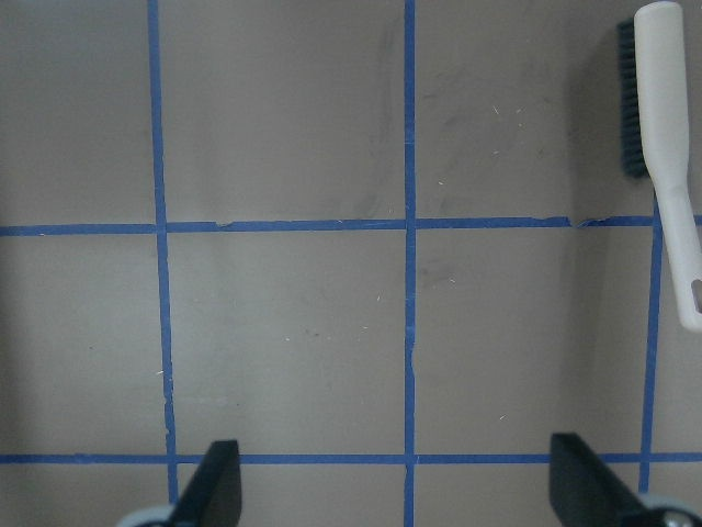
Query: How far away does the spot at pixel <680, 174> sit from the point where this was shot?
[1] 209 mm
[2] 429 mm
[3] 1810 mm
[4] 881 mm
Result: 2
Query: Range to the spot at pixel <274, 52>?
[1] 225 mm
[2] 474 mm
Result: 2
Query: Tell me how far into the scene the spot at pixel <501, 412> sits, measured from the camera.
[1] 507 mm
[2] 849 mm
Result: 1
Query: Check whether the distance from the camera to the spot at pixel <459, 306> is below 200 mm.
[1] No
[2] Yes
Result: 1
